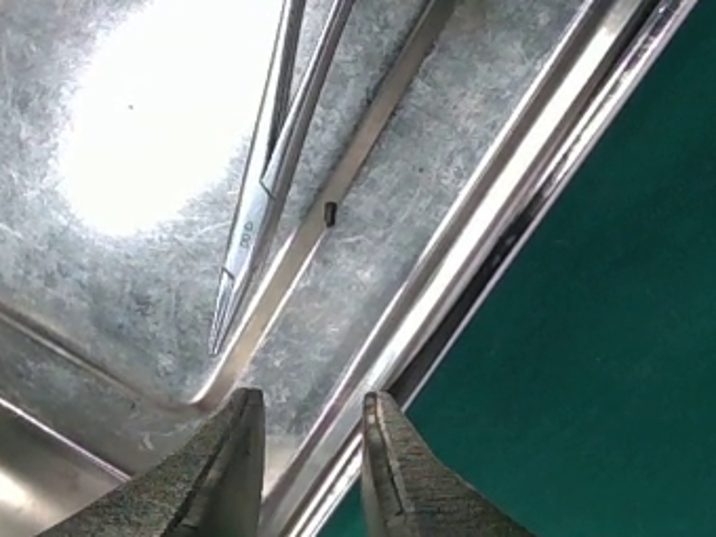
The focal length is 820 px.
Question: What's the distance from my viewpoint to the surface at (468, 464), in centimeters? Number only.
Answer: 20.3

Question: What's the distance from my viewpoint to the surface at (586, 451), in centimeters? Number only.
Answer: 19.6

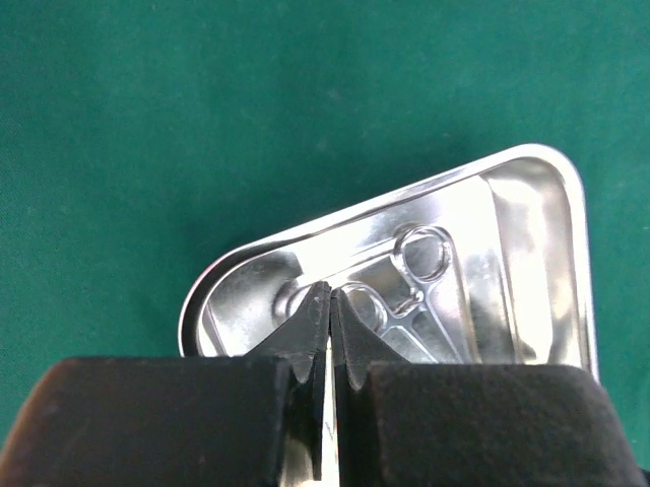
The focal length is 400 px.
Question: What's the distance from my viewpoint to the surface at (614, 270), in centimeters? Number only.
Answer: 23.6

Question: What's the distance from my viewpoint to the surface at (598, 354), in centimeters? Number only.
Answer: 24.7

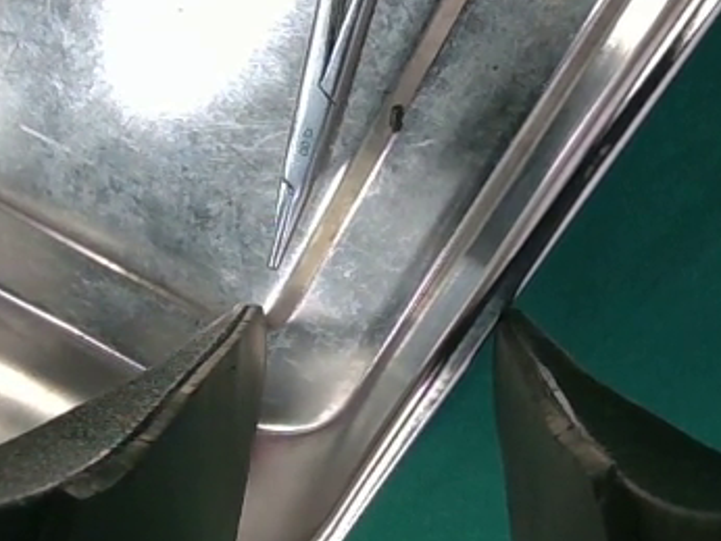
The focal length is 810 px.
Question: What's the distance from my viewpoint to the surface at (663, 500), in centimeters? Number only.
Answer: 6.2

Question: What's the distance from my viewpoint to the surface at (5, 350), in centimeters? Number only.
Answer: 21.4

